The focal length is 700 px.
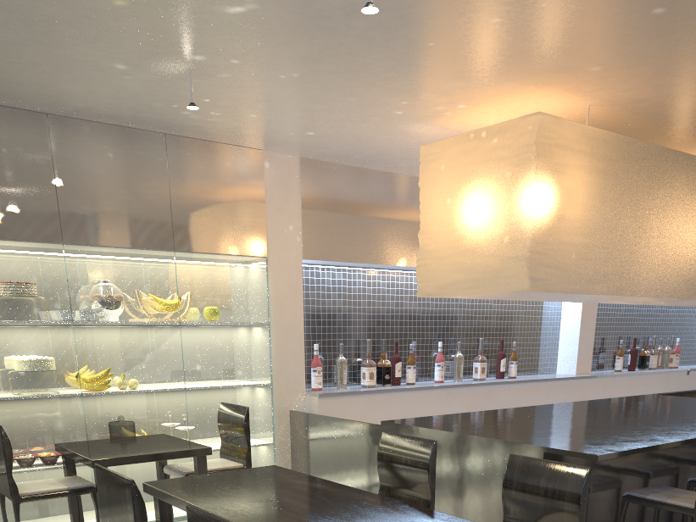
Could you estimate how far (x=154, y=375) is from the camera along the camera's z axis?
7.84ft

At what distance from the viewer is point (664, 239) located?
93.4 inches

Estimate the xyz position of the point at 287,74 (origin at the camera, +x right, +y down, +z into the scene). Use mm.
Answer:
(-141, -402, 1982)

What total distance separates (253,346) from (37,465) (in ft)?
2.80

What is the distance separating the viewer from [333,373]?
118 inches

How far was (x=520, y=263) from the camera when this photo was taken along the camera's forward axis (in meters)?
2.00

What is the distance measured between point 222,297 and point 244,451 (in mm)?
549

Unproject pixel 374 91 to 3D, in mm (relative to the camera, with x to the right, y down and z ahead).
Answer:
(69, -393, 2097)

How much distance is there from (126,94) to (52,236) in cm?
46

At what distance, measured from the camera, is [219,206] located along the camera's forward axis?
2.60m

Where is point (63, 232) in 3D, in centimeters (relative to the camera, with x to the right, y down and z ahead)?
(-84, -7, 228)

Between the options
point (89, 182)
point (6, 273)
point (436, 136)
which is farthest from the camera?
point (436, 136)

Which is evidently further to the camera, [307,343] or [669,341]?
[669,341]

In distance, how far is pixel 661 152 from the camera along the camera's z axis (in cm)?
235

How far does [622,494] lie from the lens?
1943mm

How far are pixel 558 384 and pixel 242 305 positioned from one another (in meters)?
1.76

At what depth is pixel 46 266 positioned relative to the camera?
88.1 inches

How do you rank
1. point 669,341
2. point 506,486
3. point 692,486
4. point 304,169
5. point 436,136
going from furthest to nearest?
point 669,341 > point 304,169 > point 436,136 > point 692,486 > point 506,486

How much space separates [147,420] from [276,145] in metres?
1.00

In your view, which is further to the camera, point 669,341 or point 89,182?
point 669,341

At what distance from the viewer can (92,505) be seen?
7.23ft

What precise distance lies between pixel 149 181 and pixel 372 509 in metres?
1.50

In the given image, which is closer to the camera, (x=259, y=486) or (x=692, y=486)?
(x=259, y=486)
